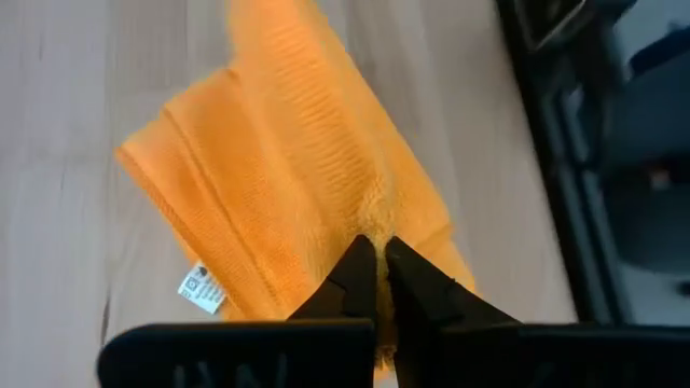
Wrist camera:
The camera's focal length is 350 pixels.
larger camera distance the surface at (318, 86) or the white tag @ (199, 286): The white tag @ (199, 286).
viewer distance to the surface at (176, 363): 0.036 m.
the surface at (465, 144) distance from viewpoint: 0.195 m.
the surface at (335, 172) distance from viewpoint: 0.120 m.
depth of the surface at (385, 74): 0.203 m.
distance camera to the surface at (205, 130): 0.176 m.
